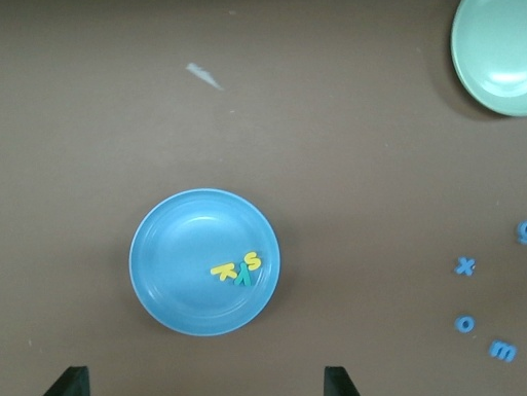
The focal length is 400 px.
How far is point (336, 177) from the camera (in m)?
0.55
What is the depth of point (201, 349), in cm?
56.3
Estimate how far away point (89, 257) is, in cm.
53.6
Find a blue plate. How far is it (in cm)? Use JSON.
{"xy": [203, 251], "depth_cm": 54.3}
